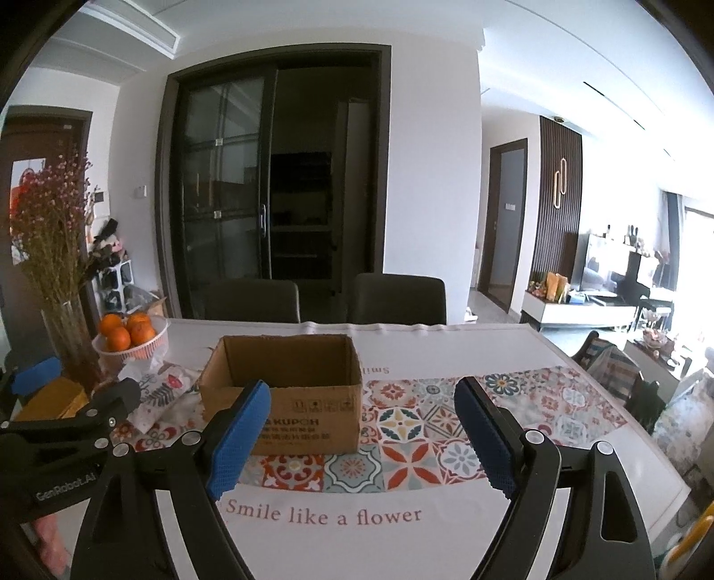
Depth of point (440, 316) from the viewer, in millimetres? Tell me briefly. Seen from the camera, point (440, 316) lies at a depth of 1033 mm.
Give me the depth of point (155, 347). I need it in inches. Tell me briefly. From where the picture was taken, point (155, 347) is about 22.5 in away.
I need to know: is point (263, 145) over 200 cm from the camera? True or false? False
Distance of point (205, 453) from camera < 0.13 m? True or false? True
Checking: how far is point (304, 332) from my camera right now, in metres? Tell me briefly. The depth of point (304, 332) is 0.818 m.
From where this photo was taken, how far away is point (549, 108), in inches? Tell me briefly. The range from the camera to point (549, 108) is 67.6 in.
